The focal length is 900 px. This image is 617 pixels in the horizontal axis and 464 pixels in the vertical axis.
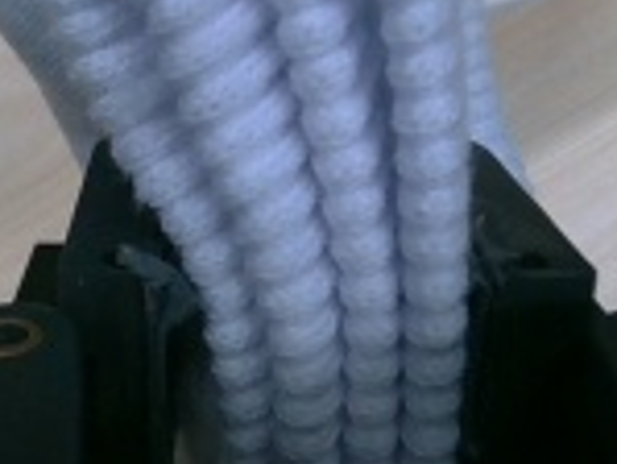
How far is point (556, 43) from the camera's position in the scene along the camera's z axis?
0.325 meters

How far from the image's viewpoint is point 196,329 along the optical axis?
3.45 inches

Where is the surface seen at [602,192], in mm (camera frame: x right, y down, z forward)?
(103, -15, 331)

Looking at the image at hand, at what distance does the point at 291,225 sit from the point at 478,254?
0.058 feet

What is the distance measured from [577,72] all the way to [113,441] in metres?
0.279

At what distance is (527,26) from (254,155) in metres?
0.263

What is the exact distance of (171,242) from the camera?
0.087 m

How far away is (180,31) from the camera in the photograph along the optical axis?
7.9 cm

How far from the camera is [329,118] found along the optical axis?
80 millimetres

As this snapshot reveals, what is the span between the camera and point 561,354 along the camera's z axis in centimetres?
8.3

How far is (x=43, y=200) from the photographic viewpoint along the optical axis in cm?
29.4

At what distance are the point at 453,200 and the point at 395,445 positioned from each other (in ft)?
0.082

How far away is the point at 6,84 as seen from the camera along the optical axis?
28.9cm

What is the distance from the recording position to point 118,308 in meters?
0.080

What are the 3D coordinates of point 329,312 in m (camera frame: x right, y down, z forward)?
(0.002, 0.007, 0.085)

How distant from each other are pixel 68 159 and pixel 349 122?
0.231 m

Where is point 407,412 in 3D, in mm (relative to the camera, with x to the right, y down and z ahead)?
(9, 17, 89)

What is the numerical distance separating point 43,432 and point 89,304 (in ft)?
0.060
